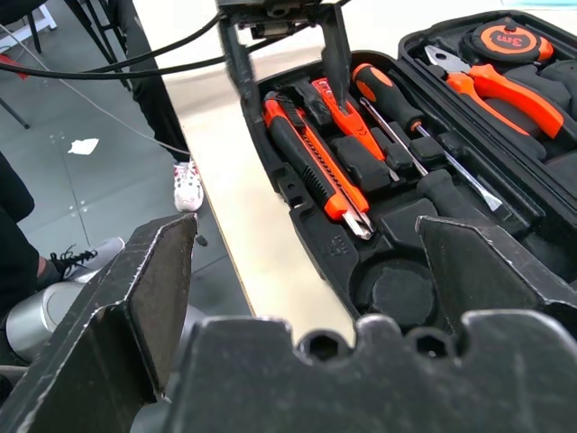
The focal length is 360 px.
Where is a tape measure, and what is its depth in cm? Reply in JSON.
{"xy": [501, 41], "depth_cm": 30.7}
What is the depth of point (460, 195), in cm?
22.0
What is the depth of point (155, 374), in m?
0.07
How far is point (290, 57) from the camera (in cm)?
36.4
